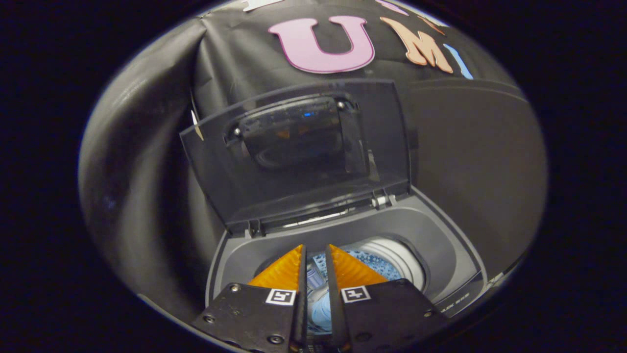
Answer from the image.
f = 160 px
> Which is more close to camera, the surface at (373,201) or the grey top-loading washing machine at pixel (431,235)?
the grey top-loading washing machine at pixel (431,235)
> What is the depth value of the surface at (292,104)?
7.3 in
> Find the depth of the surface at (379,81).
7.2 in
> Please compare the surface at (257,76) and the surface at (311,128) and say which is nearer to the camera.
the surface at (311,128)
